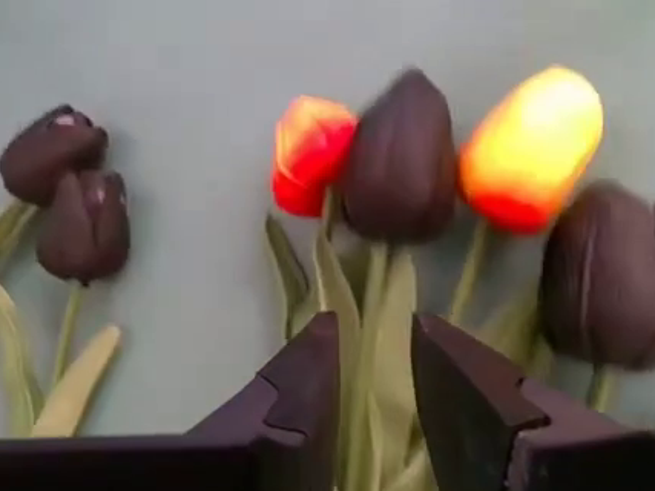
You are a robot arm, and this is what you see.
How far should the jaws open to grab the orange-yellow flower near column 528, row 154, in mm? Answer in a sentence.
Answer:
The orange-yellow flower near column 528, row 154 is roughly 29 millimeters across.
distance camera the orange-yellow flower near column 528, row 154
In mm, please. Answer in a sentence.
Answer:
The orange-yellow flower near column 528, row 154 has a depth from the camera of 129 millimeters.
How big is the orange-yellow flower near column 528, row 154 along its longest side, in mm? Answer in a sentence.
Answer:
Tip to tip, the orange-yellow flower near column 528, row 154 measures about 45 millimeters.
